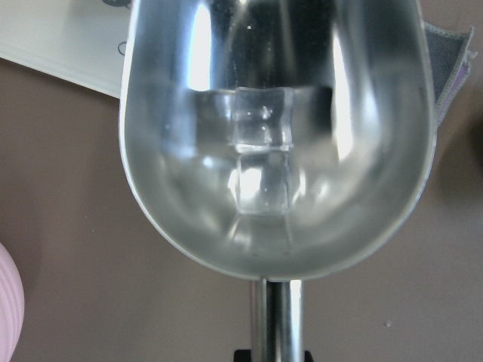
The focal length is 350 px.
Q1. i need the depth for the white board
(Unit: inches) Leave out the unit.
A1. 11.9

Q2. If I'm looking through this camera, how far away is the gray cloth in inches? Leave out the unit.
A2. 12.1

